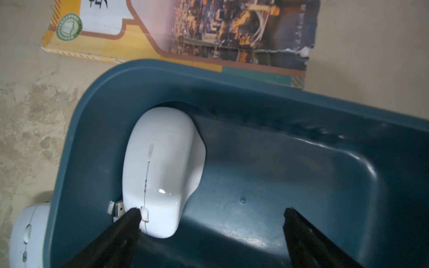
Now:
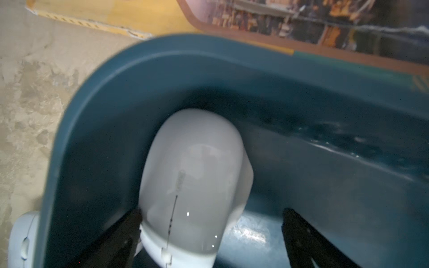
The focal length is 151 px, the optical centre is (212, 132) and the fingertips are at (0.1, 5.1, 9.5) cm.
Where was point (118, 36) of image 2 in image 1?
[108, 63]
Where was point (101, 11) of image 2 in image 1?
[96, 47]
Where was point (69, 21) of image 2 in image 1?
[73, 55]
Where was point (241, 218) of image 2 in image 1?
[200, 183]
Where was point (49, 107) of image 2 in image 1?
[53, 118]
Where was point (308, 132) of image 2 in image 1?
[240, 118]
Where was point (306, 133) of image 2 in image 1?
[239, 119]
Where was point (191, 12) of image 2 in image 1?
[157, 46]
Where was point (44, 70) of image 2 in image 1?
[50, 91]
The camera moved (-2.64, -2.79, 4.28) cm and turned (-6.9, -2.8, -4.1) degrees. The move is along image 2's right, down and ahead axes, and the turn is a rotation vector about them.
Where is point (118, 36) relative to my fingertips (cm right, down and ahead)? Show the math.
Same point in image 1: (108, 63)
Lens distortion: small
Without the rotation = (108, 63) rotated by (6.9, 2.8, 4.1) degrees = (118, 35)
Shift in y = 35 - 36 = -1 px, too small to triangulate
Depth ≈ 11.7 cm
Right of the camera ≈ -7.3 cm
Down from the camera ≈ -6.9 cm
From the fingertips = (right, down, depth) - fingertips = (-7.3, -6.9, 11.7) - (0.1, 5.1, 9.5) = (-7.4, -12.0, 2.2) cm
Between the fingers? no
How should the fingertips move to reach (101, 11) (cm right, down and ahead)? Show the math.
Same point in image 1: (96, 47)
Lens distortion: small
Without the rotation = (96, 47) rotated by (6.9, 2.8, 4.1) degrees = (106, 16)
Shift in x = 106 - 101 = 5 px, too small to triangulate
Depth ≈ 10.5 cm
Right of the camera ≈ -7.7 cm
Down from the camera ≈ -7.9 cm
From the fingertips = (right, down, depth) - fingertips = (-7.7, -7.9, 10.5) - (0.1, 5.1, 9.5) = (-7.8, -13.0, 1.0) cm
Between the fingers? no
